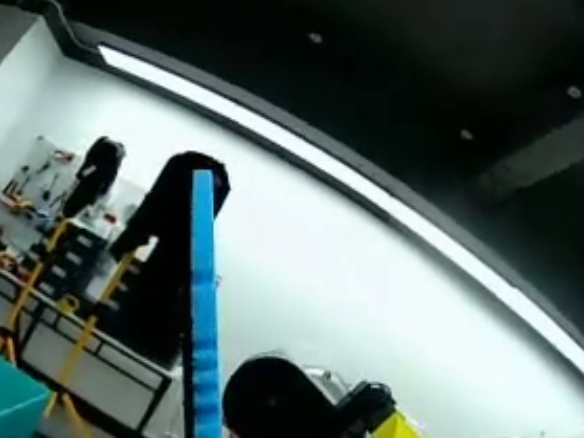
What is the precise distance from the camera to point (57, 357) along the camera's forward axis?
2.818 m

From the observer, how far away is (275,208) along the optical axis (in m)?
3.340

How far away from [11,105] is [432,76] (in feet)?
10.584

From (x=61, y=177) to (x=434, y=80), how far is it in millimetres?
2863

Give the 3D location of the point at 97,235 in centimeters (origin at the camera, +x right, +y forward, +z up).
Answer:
(-123.7, 265.4, -6.9)

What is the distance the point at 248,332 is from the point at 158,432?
994mm

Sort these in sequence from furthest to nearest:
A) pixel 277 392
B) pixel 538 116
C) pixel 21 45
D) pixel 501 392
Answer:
pixel 501 392
pixel 21 45
pixel 538 116
pixel 277 392

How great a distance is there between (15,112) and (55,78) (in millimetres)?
473

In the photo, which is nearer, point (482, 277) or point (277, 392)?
point (277, 392)

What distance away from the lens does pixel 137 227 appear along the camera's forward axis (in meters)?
2.006

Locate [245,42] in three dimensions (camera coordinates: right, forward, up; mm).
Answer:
(-301, 3270, 1393)

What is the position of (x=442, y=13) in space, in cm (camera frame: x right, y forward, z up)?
(92.2, 235.6, 127.1)

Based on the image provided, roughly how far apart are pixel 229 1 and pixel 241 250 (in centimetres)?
196.4

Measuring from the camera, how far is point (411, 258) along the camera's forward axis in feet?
11.220

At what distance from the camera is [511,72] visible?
2421mm

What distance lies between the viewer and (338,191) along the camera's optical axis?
136.12 inches

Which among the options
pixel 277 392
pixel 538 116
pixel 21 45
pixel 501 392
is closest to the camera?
pixel 277 392

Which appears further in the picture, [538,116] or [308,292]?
[308,292]

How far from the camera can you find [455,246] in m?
3.025

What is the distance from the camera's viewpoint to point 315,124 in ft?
10.494

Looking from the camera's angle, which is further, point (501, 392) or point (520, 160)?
point (501, 392)

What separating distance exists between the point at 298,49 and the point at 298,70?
0.205 metres

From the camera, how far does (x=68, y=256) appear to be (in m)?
2.562
